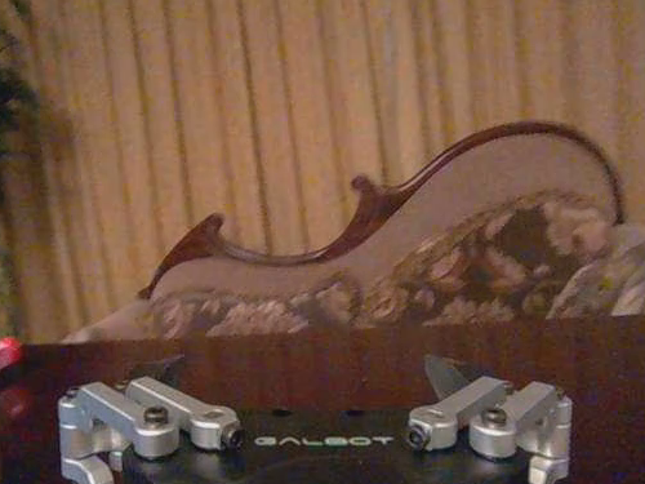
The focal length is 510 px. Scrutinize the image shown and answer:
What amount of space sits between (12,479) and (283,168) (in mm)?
2041

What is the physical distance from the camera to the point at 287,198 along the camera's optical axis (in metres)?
2.358

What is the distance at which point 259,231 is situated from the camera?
239.4 cm

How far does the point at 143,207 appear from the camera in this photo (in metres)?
2.455

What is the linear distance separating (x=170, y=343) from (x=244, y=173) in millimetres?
1771

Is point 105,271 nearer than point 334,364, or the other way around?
point 334,364

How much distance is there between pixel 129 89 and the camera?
236.3 centimetres

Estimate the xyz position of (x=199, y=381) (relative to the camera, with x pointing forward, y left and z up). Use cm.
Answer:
(51.9, 12.9, -14.6)

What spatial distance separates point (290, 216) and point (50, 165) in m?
1.262

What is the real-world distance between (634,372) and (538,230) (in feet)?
3.483

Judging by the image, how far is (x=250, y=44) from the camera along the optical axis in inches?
88.94

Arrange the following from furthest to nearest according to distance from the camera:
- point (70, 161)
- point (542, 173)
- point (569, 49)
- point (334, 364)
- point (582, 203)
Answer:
point (70, 161) > point (569, 49) > point (542, 173) > point (582, 203) > point (334, 364)

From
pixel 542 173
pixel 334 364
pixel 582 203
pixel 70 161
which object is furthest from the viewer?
pixel 70 161

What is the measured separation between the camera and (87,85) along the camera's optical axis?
2386 mm

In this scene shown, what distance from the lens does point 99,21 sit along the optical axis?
2330mm

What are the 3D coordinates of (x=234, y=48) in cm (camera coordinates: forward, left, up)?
(227.0, 40.2, 87.9)

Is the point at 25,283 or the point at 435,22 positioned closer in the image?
the point at 435,22

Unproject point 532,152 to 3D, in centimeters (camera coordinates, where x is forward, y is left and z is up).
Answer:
(166.1, -66.3, 28.3)

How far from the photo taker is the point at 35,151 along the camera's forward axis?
2465 mm

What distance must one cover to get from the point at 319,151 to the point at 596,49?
1.186m

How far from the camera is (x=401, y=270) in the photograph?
5.094ft

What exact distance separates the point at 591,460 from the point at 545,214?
122.1 cm

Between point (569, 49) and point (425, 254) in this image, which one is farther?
point (569, 49)
